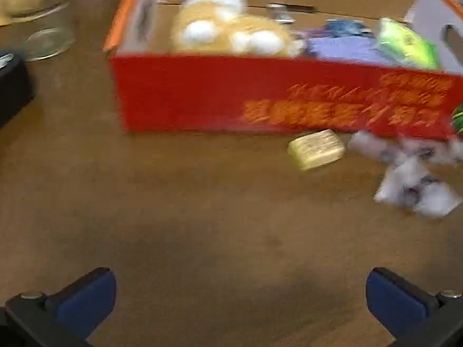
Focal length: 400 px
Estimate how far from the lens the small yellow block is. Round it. 27 centimeters
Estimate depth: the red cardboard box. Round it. 25 centimeters
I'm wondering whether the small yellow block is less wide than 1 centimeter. Nope
